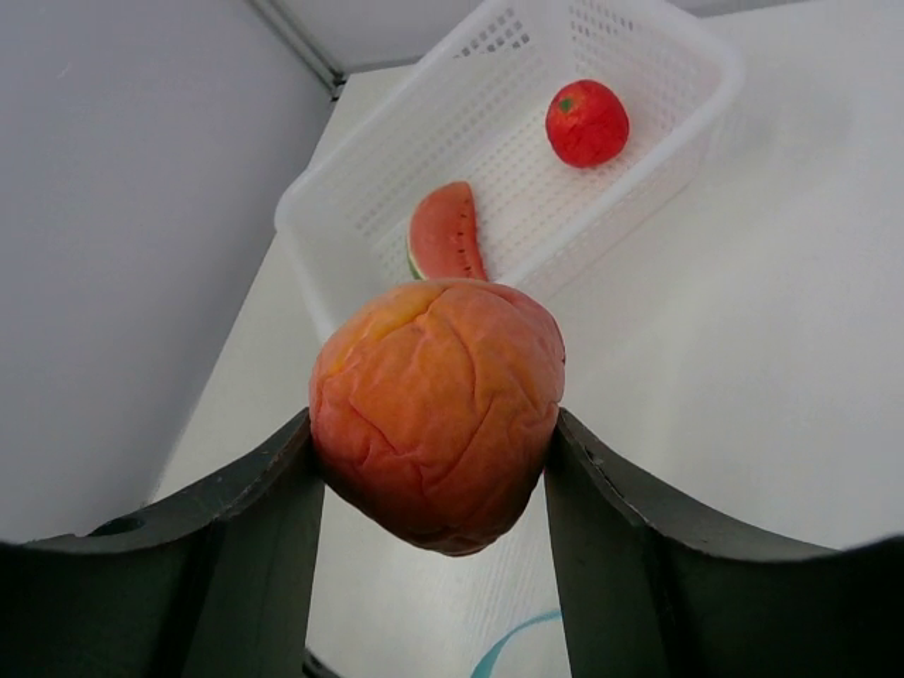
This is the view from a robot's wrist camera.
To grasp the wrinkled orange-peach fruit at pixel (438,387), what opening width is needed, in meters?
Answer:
0.053 m
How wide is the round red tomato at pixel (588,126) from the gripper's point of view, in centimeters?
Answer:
6.2 cm
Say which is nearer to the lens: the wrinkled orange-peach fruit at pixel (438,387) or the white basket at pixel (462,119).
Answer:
The wrinkled orange-peach fruit
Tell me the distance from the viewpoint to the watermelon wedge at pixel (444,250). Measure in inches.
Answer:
19.6 in
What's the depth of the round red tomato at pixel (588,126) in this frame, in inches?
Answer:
17.4 in
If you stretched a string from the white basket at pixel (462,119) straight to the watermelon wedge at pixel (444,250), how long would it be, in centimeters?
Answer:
14.6 cm
